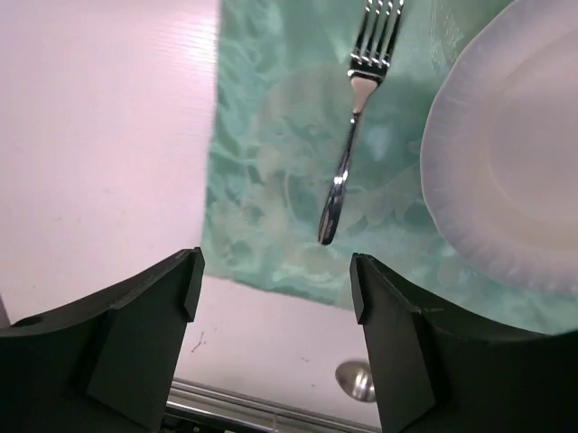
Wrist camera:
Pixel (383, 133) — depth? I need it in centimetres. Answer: It's roughly 26.6cm from the lens.
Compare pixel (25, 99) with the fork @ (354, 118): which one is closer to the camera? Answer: The fork @ (354, 118) is closer to the camera.
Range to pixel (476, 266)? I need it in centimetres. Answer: I'd say 26.0cm.
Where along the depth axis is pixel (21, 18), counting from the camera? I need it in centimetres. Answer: That's 28.9cm.
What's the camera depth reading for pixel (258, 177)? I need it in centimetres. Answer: Estimated at 30.1cm.
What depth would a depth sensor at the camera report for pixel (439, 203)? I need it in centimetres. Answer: The depth is 25.3cm.
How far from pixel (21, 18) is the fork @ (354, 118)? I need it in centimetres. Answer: Looks like 28.4cm.
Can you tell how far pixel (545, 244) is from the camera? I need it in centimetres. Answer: 25.9cm or so.
